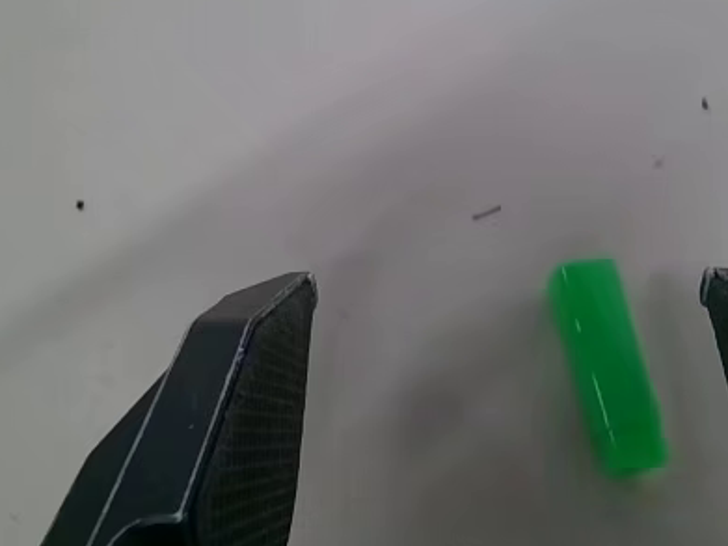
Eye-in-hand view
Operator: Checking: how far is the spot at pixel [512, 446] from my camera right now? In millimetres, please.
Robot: 109
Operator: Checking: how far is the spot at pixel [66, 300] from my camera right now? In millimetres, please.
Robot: 127
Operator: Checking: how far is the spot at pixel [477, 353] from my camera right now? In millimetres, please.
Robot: 116
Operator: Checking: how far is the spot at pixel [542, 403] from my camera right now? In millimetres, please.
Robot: 112
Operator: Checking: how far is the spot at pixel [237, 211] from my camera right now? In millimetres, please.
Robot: 131
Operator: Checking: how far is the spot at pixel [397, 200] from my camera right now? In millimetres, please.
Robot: 128
